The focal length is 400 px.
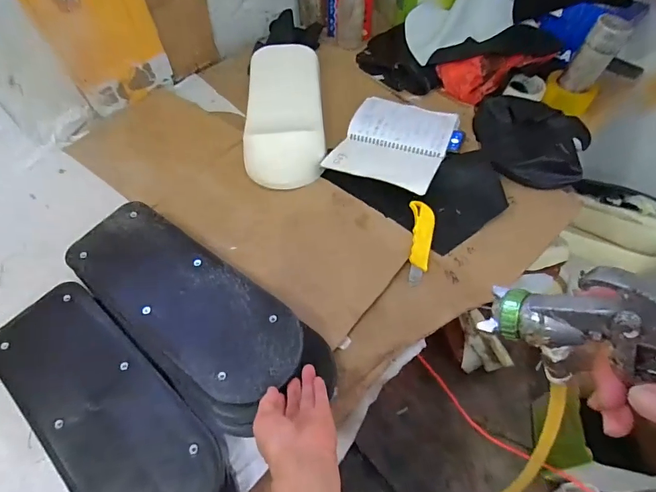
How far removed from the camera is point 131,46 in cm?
84.6

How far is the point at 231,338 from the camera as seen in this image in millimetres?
553

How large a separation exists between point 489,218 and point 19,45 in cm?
90.3

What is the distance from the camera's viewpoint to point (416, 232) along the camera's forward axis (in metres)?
0.685

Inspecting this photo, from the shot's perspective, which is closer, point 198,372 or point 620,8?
point 198,372

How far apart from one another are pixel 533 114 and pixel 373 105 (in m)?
0.329

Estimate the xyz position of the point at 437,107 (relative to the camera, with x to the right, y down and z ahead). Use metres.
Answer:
(0.251, -0.317, 0.919)

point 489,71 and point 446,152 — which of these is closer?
point 446,152

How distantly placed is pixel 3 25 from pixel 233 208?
19.68 inches

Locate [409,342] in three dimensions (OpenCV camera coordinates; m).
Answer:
(0.124, 0.146, 0.610)

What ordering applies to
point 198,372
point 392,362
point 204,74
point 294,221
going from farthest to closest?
point 204,74, point 294,221, point 392,362, point 198,372

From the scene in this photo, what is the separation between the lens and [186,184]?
0.792m

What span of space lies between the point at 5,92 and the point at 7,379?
0.533 m

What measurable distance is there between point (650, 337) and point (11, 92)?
996 millimetres

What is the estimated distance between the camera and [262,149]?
76.5cm

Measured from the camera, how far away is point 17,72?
743mm

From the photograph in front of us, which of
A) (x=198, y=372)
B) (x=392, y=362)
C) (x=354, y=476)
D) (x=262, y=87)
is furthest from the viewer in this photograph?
(x=354, y=476)

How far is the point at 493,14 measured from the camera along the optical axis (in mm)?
964

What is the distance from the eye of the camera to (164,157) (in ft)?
2.731

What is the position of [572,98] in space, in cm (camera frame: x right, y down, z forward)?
(54.2, -32.8, 88.9)

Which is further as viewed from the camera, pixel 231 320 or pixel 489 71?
pixel 489 71

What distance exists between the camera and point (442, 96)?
92.2 centimetres

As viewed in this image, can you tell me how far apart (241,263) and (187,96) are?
47.3 cm
